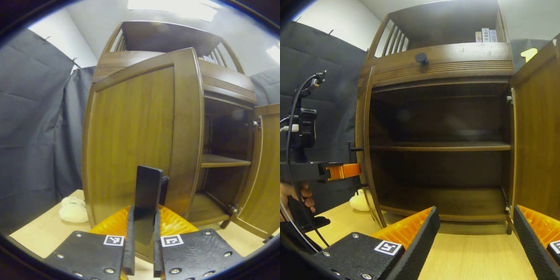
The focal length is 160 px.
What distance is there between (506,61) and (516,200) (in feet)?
1.580

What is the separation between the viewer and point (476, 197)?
2.020 ft

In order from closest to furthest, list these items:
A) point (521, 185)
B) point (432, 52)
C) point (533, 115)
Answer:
1. point (533, 115)
2. point (521, 185)
3. point (432, 52)

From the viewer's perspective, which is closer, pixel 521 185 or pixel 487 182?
pixel 521 185

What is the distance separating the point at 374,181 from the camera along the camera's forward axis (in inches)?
24.99

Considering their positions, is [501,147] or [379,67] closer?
[501,147]

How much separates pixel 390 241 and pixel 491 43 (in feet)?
1.865

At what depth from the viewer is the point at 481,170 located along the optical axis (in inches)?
28.32

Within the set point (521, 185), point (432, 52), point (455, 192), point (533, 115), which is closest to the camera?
point (533, 115)

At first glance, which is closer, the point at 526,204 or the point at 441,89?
the point at 526,204

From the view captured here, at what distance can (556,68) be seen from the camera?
145mm

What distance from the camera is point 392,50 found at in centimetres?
70.2

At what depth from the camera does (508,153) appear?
45.4cm

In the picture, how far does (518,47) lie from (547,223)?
1.418m

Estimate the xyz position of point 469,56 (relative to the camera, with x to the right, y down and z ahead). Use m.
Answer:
(0.129, -0.287, 0.400)

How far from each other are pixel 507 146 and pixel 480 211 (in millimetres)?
305

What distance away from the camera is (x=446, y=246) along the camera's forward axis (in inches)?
16.38

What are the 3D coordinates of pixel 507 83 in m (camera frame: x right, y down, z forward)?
(0.243, -0.192, 0.380)

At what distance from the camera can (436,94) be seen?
1.947ft

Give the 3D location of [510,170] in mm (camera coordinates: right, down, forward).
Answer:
(270, 112, 411)

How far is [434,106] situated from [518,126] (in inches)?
18.30

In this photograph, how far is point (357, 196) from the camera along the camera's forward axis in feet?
2.296

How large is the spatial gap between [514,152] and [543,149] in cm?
16.5
